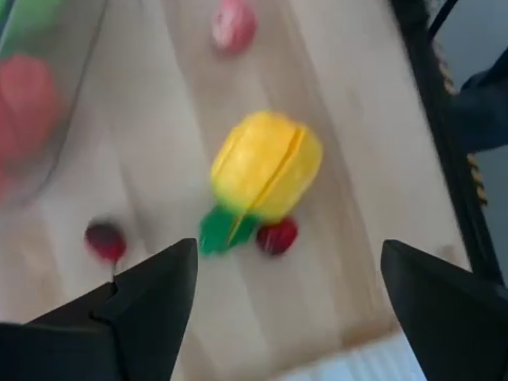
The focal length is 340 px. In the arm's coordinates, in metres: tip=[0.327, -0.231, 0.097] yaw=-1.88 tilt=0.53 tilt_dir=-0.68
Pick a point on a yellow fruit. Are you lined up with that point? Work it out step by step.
Yellow fruit: pixel (266, 166)
Going straight down, the gripper lands at: (246, 249)
Error right in the picture ≈ 0.001 m
Error up in the picture ≈ 0.038 m
Picture right, in the arm's axes = (cos(yaw), sin(yaw)) = (cos(-1.88), sin(-1.88)) = (-0.304, -0.953)
Picture up, in the arm's axes = (-sin(yaw), cos(yaw)) = (0.953, -0.304)
Move = error right × picture right + error up × picture up = 0.001 × (-0.304, -0.953) + 0.038 × (0.953, -0.304) = (0.036, -0.013) m
Goal = tip + move = (0.327, -0.231) + (0.036, -0.013) = (0.363, -0.244) m
Length of the move = √(0.036² + (-0.013)²) = 0.038 m
Lined up (within 0.02 m)? 0.038 ≥ 0.02, so no
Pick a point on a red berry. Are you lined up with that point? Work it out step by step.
Red berry: pixel (278, 235)
Going straight down, the gripper lands at: (246, 249)
Error right in the picture ≈ 0.014 m
Error up in the picture ≈ 0.008 m
Picture right, in the arm's axes = (cos(yaw), sin(yaw)) = (cos(-1.88), sin(-1.88)) = (-0.304, -0.953)
Picture up, in the arm's axes = (-sin(yaw), cos(yaw)) = (0.953, -0.304)
Move = error right × picture right + error up × picture up = 0.014 × (-0.304, -0.953) + 0.008 × (0.953, -0.304) = (0.003, -0.016) m
Goal = tip + move = (0.327, -0.231) + (0.003, -0.016) = (0.330, -0.247) m
Length of the move = √(0.003² + (-0.016)²) = 0.016 m
Lined up (within 0.02 m)? 0.016 < 0.02, so yes
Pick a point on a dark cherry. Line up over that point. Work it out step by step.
Dark cherry: pixel (105, 239)
Going straight down, the gripper lands at: (246, 249)
Error right in the picture ≈ -0.072 m
Error up in the picture ≈ 0.005 m
Picture right, in the arm's axes = (cos(yaw), sin(yaw)) = (cos(-1.88), sin(-1.88)) = (-0.304, -0.953)
Picture up, in the arm's axes = (-sin(yaw), cos(yaw)) = (0.953, -0.304)
Move = error right × picture right + error up × picture up = -0.072 × (-0.304, -0.953) + 0.005 × (0.953, -0.304) = (0.027, 0.067) m
Goal = tip + move = (0.327, -0.231) + (0.027, 0.067) = (0.354, -0.164) m
Length of the move = √(0.027² + 0.067²) = 0.072 m
Already lined up (within 0.02 m)? 0.072 ≥ 0.02, so no
